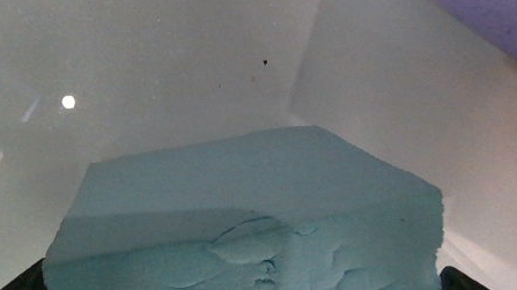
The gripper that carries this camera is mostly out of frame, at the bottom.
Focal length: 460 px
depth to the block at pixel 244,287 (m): 0.072
